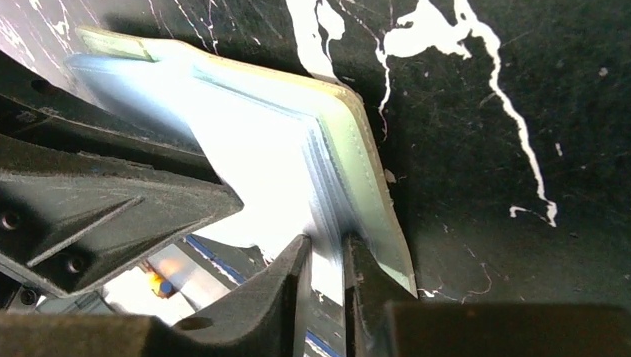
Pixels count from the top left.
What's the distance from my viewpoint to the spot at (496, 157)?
around 8.6 cm
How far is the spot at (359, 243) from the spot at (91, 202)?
around 10.1 cm
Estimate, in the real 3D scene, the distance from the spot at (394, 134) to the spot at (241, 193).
around 7.9 cm
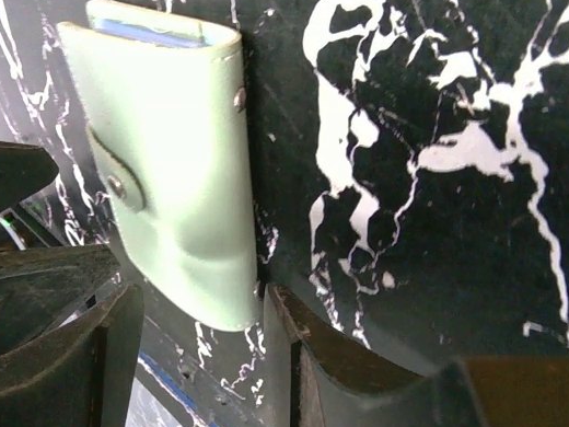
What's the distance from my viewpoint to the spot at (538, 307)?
around 10.8 cm
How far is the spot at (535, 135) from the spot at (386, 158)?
around 3.2 cm
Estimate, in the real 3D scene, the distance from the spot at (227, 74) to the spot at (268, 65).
around 1.1 cm
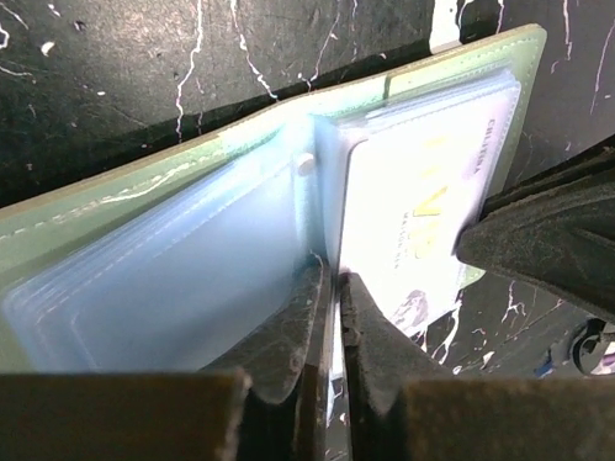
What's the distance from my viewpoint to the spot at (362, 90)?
around 12.8 cm
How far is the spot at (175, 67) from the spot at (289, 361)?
around 5.9 cm
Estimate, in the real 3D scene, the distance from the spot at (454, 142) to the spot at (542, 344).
around 22.7 cm
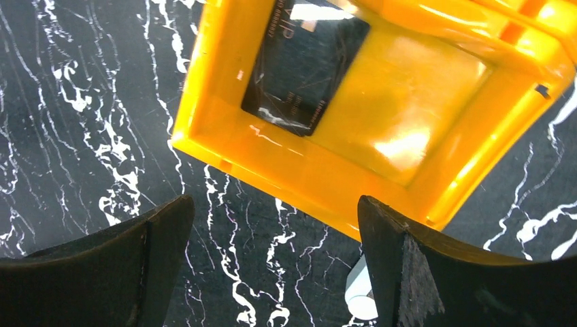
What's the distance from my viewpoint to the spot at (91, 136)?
around 28.2 cm
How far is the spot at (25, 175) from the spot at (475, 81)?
around 44.2 cm
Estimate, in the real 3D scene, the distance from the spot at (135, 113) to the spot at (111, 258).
around 21.2 cm
